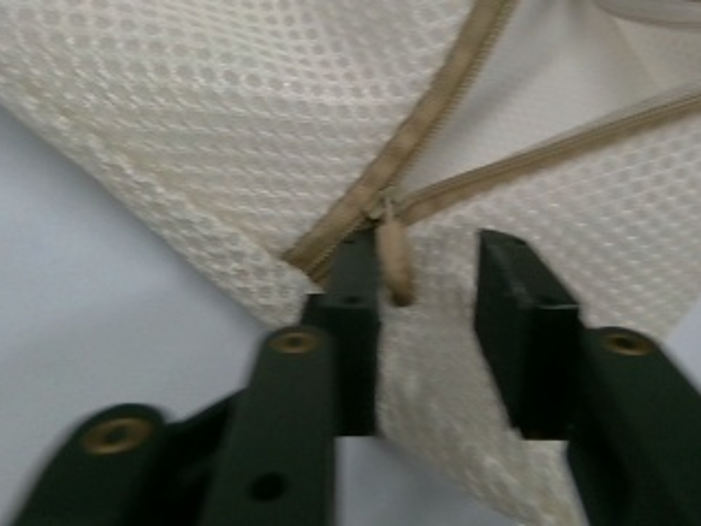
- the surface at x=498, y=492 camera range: 10.1 cm
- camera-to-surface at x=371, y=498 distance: 10.6 cm
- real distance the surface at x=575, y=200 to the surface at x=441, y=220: 3.9 cm
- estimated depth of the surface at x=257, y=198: 12.4 cm
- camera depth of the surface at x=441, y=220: 12.6 cm
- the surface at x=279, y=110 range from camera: 12.2 cm
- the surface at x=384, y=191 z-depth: 12.6 cm
